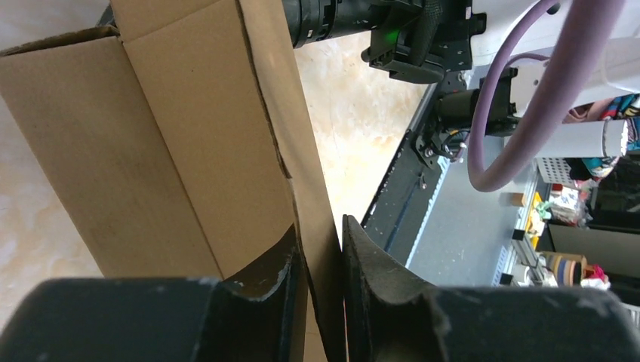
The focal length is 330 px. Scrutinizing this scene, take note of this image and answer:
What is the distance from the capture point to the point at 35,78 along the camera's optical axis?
6.34 inches

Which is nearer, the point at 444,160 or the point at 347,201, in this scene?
the point at 347,201

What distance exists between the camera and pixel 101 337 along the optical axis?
30 mm

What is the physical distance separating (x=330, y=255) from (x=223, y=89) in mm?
85

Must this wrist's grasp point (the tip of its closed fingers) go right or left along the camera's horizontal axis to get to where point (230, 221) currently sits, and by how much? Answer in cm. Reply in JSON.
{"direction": "left", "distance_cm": 4.9}

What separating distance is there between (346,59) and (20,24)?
0.295 m

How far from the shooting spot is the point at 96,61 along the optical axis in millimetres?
157

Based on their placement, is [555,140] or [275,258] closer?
[275,258]

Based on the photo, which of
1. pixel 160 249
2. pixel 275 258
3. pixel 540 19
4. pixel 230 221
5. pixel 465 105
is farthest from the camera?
pixel 465 105

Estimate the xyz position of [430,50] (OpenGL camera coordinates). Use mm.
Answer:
(77, 96, -236)

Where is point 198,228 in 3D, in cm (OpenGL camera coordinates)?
(-7.0, -2.6, -18.0)

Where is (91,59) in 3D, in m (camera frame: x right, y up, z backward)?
(-0.114, 0.059, -0.157)

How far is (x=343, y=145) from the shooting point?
0.401 metres

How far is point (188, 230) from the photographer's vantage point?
0.182 meters

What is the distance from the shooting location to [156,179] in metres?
0.174

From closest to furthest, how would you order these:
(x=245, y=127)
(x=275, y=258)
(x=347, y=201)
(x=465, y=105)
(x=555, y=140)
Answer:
1. (x=275, y=258)
2. (x=245, y=127)
3. (x=347, y=201)
4. (x=465, y=105)
5. (x=555, y=140)

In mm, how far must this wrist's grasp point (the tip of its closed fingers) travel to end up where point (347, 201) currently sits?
263

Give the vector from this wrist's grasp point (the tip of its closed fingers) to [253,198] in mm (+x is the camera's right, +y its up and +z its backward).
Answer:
(-34, 11, -9)

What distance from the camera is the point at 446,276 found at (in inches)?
23.47

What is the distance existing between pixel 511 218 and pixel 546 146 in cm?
20.5

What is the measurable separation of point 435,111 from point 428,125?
3.1 centimetres

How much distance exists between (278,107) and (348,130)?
30.8 centimetres

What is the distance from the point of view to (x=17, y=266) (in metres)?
0.205

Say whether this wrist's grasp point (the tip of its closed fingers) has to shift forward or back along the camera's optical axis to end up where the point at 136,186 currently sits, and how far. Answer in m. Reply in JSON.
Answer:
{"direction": "forward", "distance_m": 0.028}

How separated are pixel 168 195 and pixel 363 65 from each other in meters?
0.319

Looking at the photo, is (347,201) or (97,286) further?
(347,201)

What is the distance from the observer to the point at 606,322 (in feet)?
0.101
